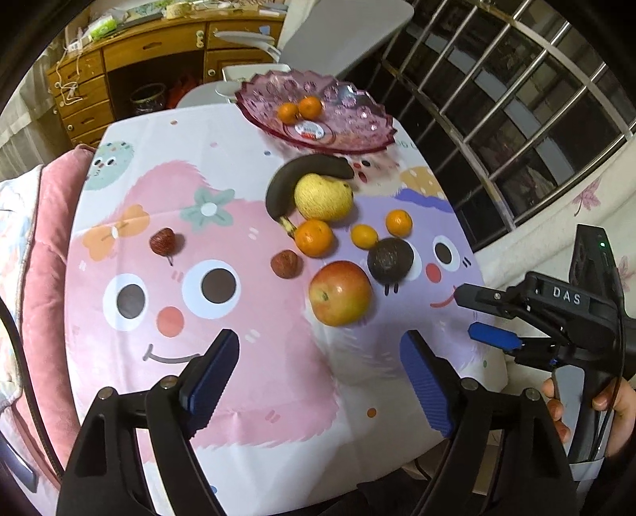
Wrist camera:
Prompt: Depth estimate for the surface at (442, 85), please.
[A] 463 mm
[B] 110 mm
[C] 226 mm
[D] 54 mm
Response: [A]

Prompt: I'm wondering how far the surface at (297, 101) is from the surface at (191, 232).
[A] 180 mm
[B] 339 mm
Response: [B]

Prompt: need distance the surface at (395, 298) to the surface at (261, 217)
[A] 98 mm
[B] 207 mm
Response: [B]

